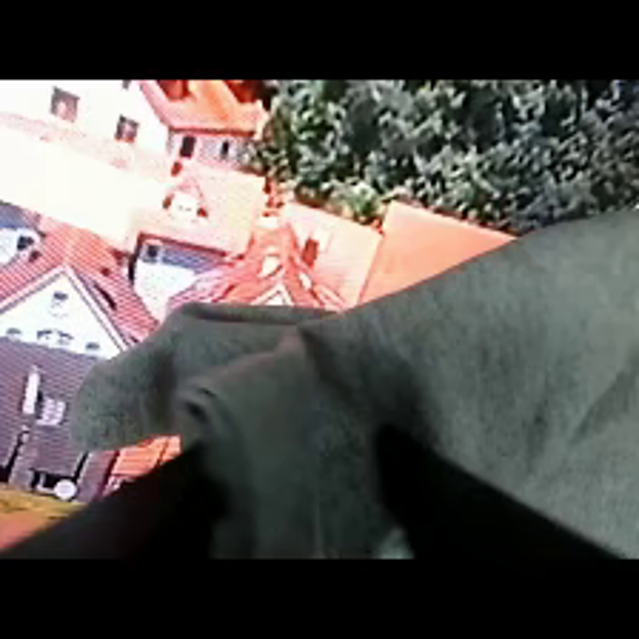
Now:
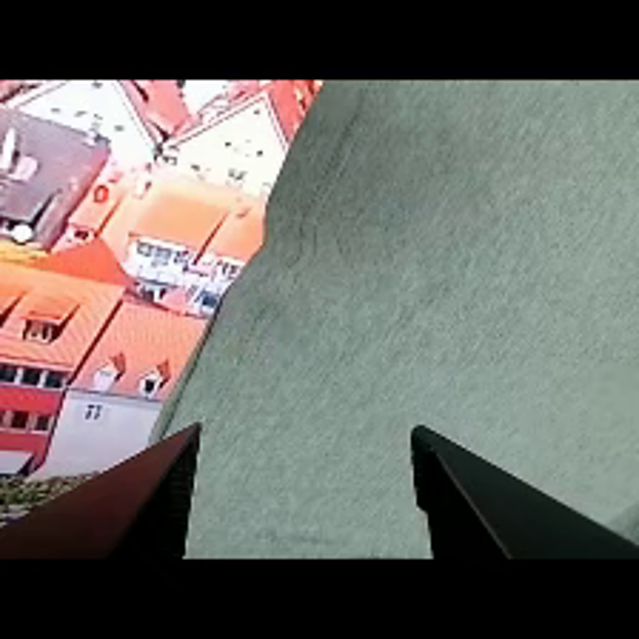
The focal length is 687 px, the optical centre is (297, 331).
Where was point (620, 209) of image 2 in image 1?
out of view
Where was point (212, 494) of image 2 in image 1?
out of view
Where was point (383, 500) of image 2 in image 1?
out of view
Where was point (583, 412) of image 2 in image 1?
out of view
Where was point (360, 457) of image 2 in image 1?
out of view
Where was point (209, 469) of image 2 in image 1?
out of view
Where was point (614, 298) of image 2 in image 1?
out of view
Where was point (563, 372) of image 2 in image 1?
out of view
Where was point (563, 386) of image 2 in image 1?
out of view
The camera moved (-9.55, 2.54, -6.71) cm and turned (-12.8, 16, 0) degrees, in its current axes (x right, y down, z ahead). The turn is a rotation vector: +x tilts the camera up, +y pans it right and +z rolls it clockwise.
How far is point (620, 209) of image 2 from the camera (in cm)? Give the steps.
Match in image 1: out of view, so can't triangulate
Depth ≈ 29.8 cm
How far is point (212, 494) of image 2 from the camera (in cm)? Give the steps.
Match in image 1: out of view, so can't triangulate
Depth ≈ 30.8 cm
